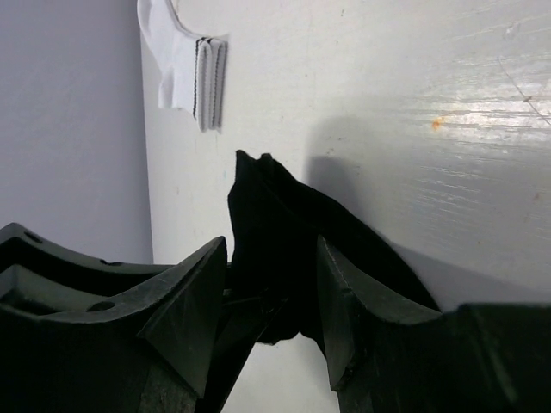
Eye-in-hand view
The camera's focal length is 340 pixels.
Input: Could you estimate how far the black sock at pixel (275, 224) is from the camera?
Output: Estimated at 0.160 m.
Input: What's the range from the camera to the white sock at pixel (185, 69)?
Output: The camera is 0.344 m from the white sock at pixel (185, 69).
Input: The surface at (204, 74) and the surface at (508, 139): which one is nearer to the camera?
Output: The surface at (508, 139) is nearer.
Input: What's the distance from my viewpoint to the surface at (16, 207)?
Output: That's 0.580 m.
